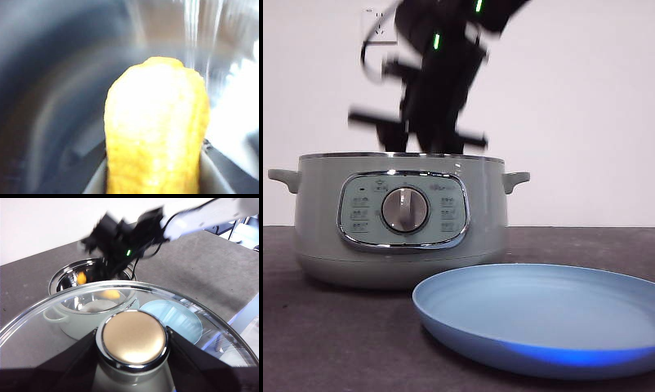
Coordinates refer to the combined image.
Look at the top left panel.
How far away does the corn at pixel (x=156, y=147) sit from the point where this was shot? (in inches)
about 3.7 in
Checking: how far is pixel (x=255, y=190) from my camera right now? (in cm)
about 8.5 cm
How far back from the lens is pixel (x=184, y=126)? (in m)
about 0.099 m
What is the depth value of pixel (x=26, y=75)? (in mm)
about 178 mm
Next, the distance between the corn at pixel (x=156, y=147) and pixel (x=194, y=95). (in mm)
about 24 mm
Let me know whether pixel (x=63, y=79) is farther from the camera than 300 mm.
nope
